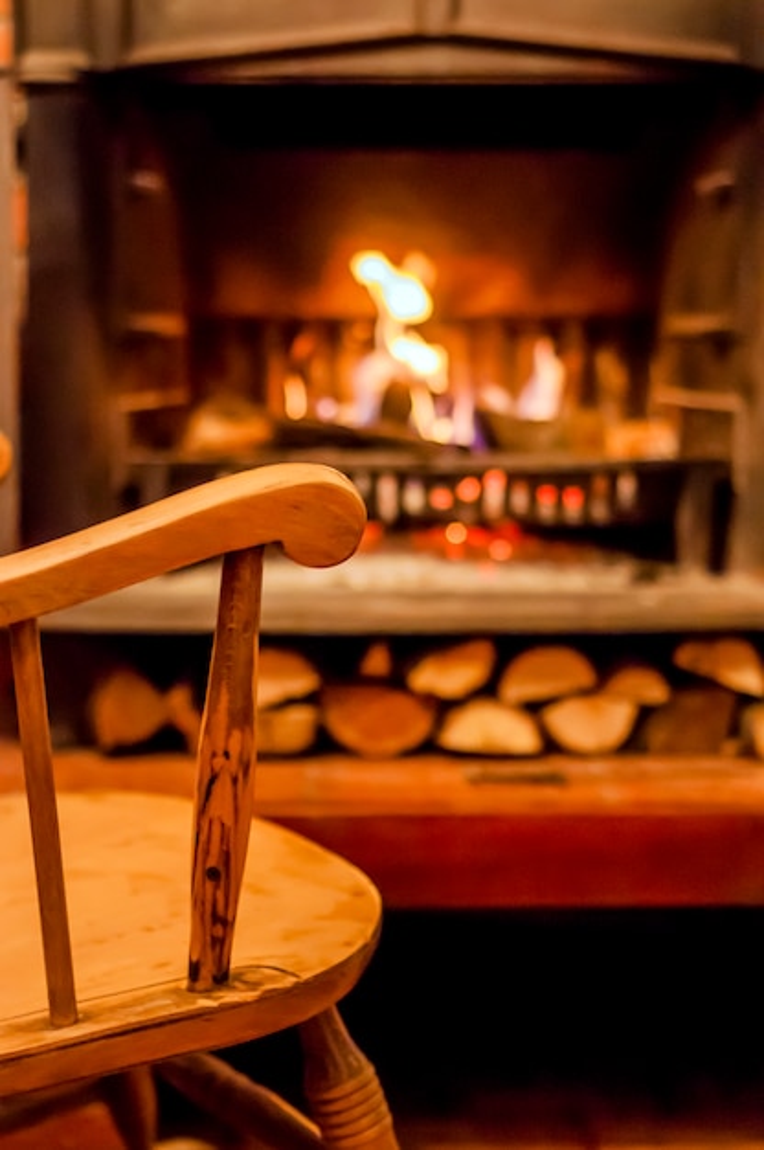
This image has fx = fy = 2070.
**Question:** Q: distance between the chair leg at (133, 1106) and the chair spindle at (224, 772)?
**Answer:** approx. 0.42 m

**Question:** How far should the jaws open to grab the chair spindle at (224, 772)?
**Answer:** approx. 0.03 m

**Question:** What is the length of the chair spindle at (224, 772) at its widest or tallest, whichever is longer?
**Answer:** approx. 0.24 m

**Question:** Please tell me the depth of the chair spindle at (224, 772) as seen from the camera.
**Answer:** approx. 1.13 m

